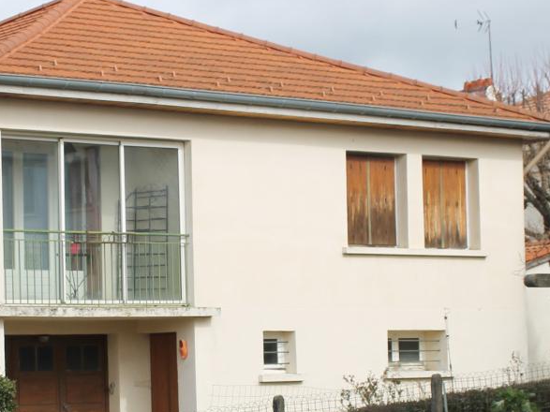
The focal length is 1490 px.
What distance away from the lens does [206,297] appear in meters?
20.4

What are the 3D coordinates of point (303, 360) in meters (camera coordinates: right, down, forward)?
(0.40, 2.20, 21.25)

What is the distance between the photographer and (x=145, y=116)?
66.1 feet

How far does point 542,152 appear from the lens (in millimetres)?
24056

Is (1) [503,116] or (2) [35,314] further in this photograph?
(1) [503,116]

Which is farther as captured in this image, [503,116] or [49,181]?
[503,116]

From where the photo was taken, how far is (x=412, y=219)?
2267cm

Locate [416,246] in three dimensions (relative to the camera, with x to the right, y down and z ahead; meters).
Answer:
(2.12, 0.62, 22.69)

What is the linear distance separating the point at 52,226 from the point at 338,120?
4.63 meters

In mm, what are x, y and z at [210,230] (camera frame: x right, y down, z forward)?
(-891, 341, 20545)

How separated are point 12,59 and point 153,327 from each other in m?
4.25

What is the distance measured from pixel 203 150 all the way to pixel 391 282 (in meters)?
3.73

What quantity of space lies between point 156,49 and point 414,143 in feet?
13.9

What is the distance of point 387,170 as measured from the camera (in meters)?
22.8

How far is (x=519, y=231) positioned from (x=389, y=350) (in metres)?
3.23

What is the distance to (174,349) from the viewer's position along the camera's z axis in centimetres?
2119

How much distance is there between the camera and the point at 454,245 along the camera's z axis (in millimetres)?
23449

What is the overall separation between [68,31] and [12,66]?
7.06 ft

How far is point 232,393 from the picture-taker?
20.4m

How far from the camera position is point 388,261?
22322 mm
